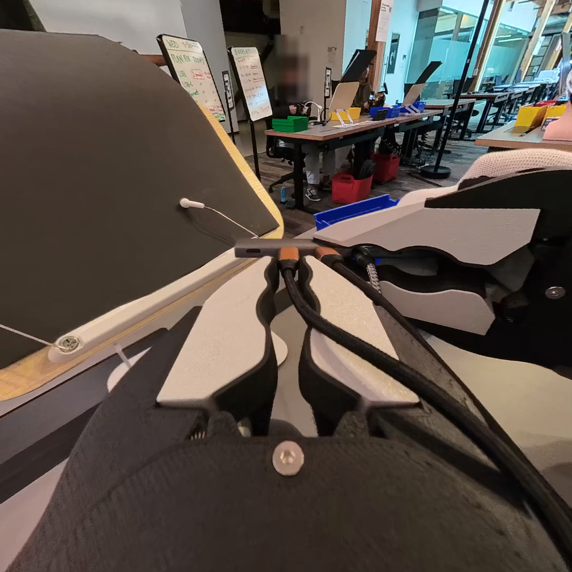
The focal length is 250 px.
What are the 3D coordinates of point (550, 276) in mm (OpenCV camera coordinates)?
(109, -4, 101)

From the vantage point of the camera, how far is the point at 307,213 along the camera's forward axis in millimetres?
2606

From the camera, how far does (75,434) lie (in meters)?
0.312

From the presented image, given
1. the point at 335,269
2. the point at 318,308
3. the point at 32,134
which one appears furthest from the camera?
the point at 32,134

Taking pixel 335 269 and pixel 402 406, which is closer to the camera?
pixel 402 406

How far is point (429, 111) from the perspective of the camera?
3146 mm

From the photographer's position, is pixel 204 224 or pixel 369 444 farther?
pixel 204 224

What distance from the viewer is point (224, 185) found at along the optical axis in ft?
1.037

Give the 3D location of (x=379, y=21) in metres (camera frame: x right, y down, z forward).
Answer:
(1.237, -3.478, 3.245)

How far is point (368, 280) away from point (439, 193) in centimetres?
5.6

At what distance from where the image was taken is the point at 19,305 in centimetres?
19.2

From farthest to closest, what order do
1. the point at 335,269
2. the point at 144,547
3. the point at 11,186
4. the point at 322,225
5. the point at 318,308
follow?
the point at 322,225
the point at 11,186
the point at 335,269
the point at 318,308
the point at 144,547

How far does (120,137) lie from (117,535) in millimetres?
342

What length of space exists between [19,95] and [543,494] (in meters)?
0.428

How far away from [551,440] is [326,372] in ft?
1.229

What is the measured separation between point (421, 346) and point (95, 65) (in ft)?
1.505

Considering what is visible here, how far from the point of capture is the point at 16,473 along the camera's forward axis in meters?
0.284

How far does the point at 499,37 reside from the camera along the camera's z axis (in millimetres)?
4855

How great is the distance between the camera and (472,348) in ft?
0.437

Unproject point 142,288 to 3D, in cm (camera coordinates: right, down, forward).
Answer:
(-13.0, 0.2, 23.3)

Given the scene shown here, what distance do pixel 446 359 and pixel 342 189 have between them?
8.421 ft

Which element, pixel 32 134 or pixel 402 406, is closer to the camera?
pixel 402 406

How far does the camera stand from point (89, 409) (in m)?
0.336
